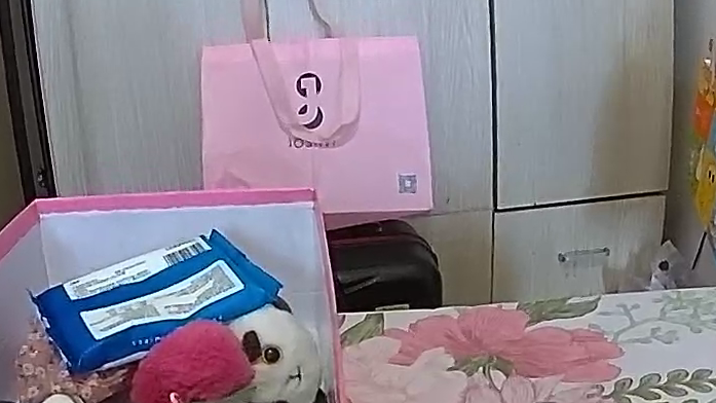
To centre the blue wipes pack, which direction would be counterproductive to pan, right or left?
Right.

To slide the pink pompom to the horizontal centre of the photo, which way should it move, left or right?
Right.

